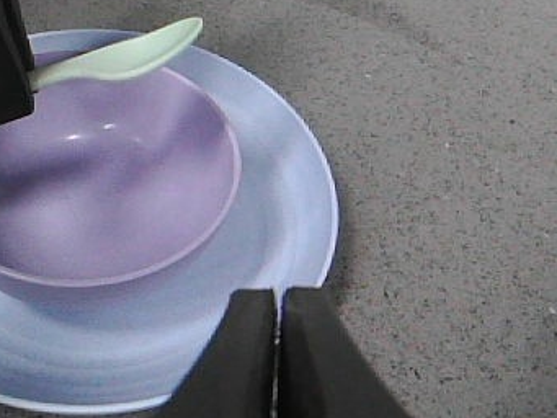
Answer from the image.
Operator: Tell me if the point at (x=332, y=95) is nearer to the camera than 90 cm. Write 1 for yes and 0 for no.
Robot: 1
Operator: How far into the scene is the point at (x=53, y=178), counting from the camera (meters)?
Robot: About 0.395 m
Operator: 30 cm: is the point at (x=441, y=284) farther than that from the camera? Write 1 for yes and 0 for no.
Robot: 1
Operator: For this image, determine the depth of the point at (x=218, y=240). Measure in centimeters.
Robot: About 39.1 cm
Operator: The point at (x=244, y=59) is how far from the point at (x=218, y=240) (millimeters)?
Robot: About 143 mm
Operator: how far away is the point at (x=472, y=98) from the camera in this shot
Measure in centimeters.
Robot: About 50.1 cm
